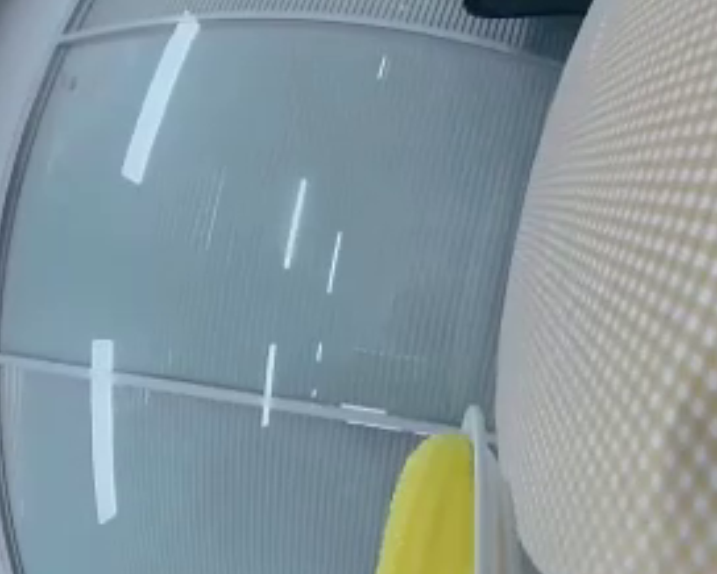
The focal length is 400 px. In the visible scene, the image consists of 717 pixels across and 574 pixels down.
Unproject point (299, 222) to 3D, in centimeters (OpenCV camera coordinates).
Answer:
(-14.6, -16.0, 107.3)

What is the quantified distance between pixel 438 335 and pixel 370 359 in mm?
180

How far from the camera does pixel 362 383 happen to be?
998mm

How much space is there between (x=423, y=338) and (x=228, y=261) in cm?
53.0

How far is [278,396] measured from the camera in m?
1.025

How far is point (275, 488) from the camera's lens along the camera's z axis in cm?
99.3

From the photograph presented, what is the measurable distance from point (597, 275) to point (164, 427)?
1.103m

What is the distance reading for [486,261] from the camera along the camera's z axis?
3.240 ft

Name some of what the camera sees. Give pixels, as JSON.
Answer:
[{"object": "corn", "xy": [420, 543]}, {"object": "plate", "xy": [481, 559]}]

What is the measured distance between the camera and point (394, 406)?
977mm

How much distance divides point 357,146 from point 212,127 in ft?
1.298

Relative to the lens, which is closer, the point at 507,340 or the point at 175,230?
the point at 507,340

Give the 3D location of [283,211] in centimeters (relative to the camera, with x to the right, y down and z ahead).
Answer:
(-18.7, -18.8, 108.3)

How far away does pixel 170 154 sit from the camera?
1158mm

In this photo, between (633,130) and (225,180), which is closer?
(633,130)

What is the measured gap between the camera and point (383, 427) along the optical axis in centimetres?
96.8

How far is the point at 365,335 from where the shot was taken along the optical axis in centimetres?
101.2

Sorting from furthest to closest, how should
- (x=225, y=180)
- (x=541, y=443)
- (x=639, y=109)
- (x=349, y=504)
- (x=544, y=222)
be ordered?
(x=225, y=180) → (x=349, y=504) → (x=544, y=222) → (x=541, y=443) → (x=639, y=109)
